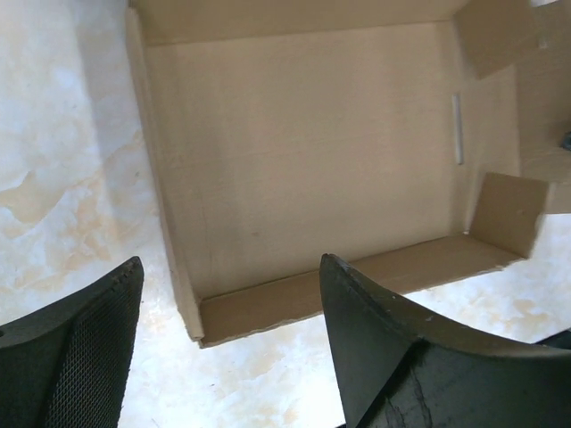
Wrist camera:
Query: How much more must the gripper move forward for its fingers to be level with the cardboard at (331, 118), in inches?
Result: I'd say 6.4 inches.
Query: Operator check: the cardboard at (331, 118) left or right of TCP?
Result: Pretty sure it's right.
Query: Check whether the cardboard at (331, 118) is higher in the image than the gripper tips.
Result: Yes.
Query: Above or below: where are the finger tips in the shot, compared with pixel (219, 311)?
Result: The finger tips appear above pixel (219, 311) in the shot.
